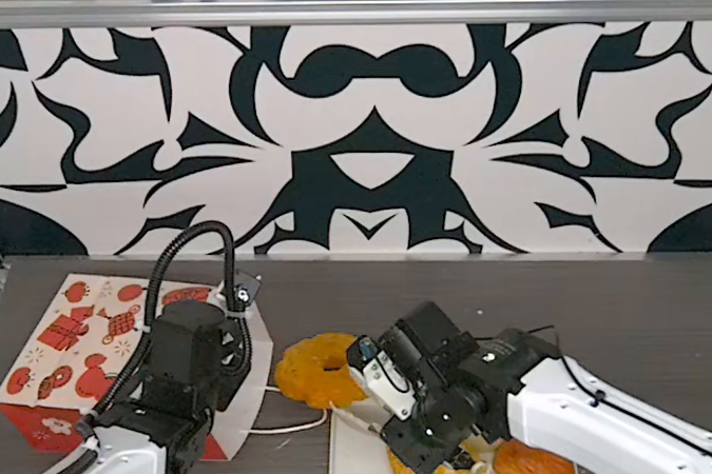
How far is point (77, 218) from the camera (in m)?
1.221
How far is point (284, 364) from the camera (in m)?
1.063
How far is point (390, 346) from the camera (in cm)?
71.9
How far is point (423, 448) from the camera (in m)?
0.790
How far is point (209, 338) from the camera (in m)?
0.706
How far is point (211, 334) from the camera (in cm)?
70.9
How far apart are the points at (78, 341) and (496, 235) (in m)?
0.657
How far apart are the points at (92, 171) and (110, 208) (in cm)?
7.2
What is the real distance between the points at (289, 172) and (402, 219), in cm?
19.0
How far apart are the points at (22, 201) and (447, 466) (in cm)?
77.7
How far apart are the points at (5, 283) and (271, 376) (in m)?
0.465
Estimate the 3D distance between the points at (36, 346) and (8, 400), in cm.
7.7
